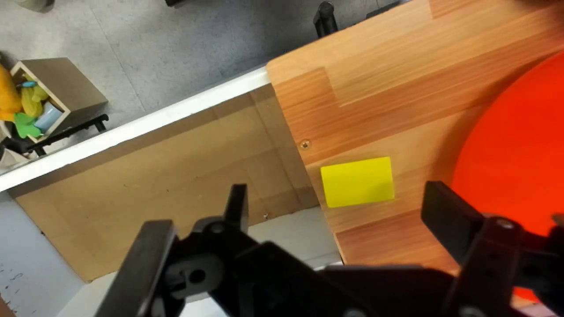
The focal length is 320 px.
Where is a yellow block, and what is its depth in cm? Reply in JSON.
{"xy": [357, 181], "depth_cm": 22.5}
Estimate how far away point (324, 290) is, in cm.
7.7
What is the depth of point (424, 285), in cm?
9.0
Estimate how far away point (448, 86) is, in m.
0.211
